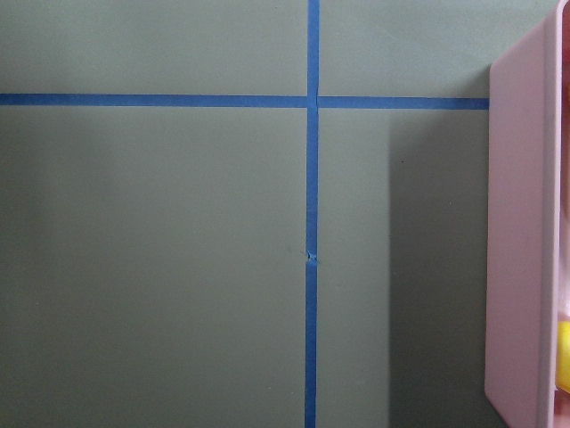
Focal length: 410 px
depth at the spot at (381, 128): 35.7cm
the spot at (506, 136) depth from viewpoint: 32.4cm
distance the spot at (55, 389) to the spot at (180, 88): 28.4cm
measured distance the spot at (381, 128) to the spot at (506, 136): 9.7cm
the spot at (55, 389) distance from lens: 36.3cm
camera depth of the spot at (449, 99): 35.7cm
